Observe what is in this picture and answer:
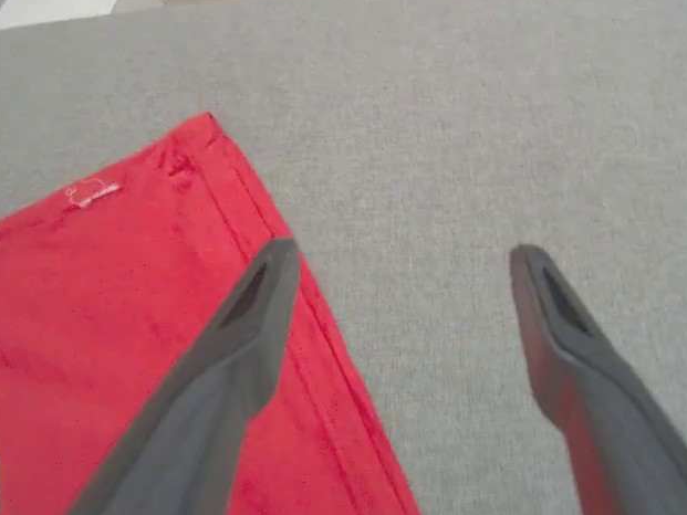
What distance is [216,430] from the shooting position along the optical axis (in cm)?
7.4

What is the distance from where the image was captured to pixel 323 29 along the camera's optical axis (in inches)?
14.54

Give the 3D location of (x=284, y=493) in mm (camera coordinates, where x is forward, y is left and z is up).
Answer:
(225, 22, -92)

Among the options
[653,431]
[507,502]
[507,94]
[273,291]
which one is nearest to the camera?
[653,431]

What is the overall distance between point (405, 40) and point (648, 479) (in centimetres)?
33.0

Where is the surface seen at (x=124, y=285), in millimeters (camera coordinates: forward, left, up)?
(285, 109, -14)

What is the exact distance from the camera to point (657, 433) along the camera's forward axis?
6.7cm

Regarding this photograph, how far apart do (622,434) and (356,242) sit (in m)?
0.208

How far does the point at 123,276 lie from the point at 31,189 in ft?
0.332

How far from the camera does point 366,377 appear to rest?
24.2 cm

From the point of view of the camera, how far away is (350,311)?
0.842 feet

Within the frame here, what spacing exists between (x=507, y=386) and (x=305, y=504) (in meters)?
0.092

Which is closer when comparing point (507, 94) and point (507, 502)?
point (507, 502)

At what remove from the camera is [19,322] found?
0.284m

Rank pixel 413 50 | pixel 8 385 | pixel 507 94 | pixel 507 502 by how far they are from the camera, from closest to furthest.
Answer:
pixel 507 502, pixel 8 385, pixel 507 94, pixel 413 50

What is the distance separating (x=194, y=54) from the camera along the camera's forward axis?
1.239 ft

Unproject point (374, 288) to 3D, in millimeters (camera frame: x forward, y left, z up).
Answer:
(259, -15, -15)

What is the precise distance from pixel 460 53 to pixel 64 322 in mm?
268

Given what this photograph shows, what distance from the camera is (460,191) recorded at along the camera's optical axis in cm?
27.6

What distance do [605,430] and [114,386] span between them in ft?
0.772

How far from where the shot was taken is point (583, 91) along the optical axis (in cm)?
29.7

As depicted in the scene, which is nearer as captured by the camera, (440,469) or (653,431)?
(653,431)

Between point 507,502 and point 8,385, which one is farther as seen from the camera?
point 8,385
